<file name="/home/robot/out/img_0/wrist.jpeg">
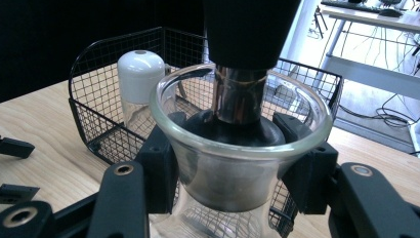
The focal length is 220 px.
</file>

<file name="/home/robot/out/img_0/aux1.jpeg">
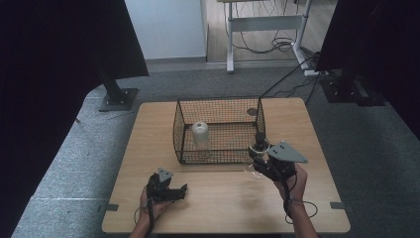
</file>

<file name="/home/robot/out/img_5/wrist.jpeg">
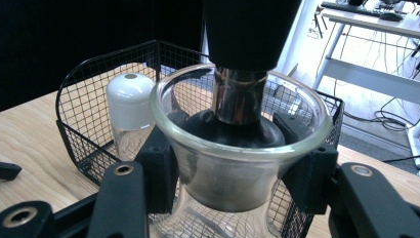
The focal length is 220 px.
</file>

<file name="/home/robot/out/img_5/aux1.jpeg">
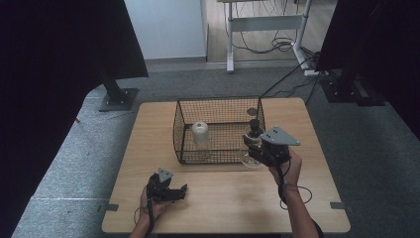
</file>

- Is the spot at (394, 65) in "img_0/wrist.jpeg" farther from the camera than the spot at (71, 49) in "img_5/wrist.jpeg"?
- Yes
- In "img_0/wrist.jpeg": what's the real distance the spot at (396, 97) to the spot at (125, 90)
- About 2.57 m
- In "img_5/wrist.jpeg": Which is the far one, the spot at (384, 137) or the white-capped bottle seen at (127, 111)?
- The spot at (384, 137)
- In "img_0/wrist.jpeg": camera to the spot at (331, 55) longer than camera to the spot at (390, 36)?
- No
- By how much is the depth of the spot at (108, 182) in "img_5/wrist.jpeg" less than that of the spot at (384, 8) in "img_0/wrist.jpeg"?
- 1.21 m
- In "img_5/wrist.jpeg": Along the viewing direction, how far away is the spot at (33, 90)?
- About 1.11 m
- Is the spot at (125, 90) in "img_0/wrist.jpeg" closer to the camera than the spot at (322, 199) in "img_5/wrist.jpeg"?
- No
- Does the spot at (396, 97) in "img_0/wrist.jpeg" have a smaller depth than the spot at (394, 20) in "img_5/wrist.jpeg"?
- No
